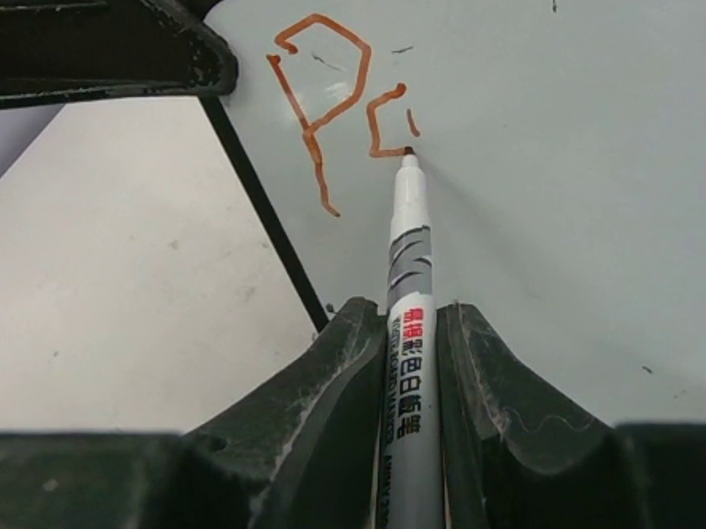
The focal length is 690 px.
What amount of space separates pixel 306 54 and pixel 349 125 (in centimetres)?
2.2

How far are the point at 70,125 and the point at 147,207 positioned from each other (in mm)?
153

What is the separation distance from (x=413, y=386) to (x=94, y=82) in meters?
0.125

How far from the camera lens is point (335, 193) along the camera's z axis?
20.1 cm

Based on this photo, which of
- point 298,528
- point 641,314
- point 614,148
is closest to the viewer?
point 298,528

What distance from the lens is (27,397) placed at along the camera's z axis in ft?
1.463

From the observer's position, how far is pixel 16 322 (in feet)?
1.591

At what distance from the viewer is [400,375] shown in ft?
0.386

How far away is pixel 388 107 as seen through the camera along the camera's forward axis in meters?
0.183

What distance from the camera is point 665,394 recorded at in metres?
0.215

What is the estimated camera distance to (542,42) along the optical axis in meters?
0.164

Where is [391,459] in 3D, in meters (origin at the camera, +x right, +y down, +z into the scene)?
(0.006, 0.028, 0.102)

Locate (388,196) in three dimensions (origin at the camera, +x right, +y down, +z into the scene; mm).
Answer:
(11, -19, 198)

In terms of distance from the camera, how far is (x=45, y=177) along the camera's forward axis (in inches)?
22.07

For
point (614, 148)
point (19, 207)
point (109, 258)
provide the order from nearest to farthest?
1. point (614, 148)
2. point (109, 258)
3. point (19, 207)

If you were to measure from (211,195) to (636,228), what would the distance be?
32.9 cm

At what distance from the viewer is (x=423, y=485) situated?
9.7 cm

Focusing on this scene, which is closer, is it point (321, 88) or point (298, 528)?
point (298, 528)

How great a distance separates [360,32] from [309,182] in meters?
0.047

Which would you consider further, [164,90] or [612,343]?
[612,343]

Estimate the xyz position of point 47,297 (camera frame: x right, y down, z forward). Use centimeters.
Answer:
(-20.2, 2.1, 48.5)

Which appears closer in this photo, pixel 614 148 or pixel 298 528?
pixel 298 528

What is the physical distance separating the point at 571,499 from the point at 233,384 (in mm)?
352
